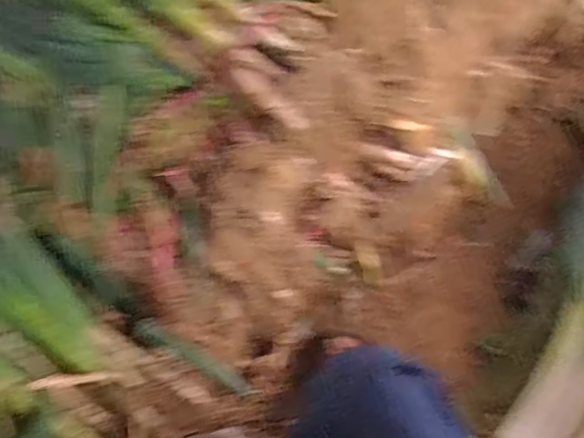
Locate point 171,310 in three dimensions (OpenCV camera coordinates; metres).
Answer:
(-0.204, 0.155, 0.841)

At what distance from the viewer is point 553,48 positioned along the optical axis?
1317 mm

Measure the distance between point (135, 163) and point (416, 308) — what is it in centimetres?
57.8

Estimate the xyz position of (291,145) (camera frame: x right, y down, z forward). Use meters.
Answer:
(-0.001, -0.118, 0.797)

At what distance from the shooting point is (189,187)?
826 mm

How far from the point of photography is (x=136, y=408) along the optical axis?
76.4cm

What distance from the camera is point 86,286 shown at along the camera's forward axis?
2.795 feet

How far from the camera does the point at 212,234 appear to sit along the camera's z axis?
0.83m

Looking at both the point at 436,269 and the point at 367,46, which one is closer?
the point at 367,46

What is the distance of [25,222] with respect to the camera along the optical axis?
2.713 feet

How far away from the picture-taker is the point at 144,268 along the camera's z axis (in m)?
0.85

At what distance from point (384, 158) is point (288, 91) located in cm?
22.5

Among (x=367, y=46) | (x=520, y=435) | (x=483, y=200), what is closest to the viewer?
(x=520, y=435)

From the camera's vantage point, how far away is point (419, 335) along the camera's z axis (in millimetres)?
921

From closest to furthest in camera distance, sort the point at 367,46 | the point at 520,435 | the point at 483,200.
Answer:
the point at 520,435 → the point at 367,46 → the point at 483,200

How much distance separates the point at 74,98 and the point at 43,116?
2.31 inches

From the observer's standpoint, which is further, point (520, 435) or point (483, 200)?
point (483, 200)

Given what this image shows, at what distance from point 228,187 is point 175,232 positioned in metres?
0.12

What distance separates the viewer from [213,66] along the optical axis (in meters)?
0.79

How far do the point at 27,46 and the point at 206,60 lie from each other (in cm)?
30.3

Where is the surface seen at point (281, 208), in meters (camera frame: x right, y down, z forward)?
(-0.018, -0.017, 0.827)

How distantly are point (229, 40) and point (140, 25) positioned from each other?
152 mm

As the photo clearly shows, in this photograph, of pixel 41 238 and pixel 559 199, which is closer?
pixel 41 238
